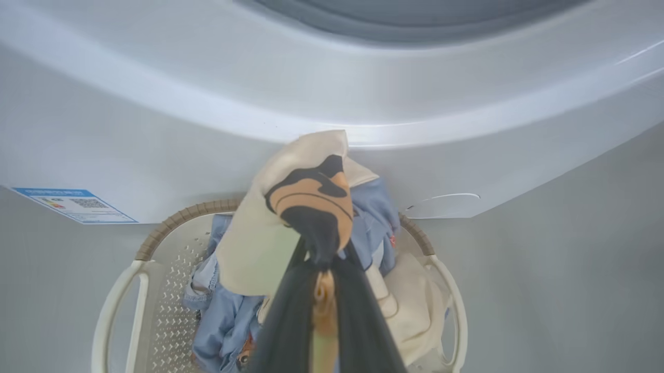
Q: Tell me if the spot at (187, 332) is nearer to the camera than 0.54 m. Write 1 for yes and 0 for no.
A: 1
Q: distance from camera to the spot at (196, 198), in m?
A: 0.238 m
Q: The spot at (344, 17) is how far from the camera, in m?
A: 0.120 m
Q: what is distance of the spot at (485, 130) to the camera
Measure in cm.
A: 19.7 cm
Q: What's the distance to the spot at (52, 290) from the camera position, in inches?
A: 10.9 in
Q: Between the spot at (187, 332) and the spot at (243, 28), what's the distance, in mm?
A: 289 mm
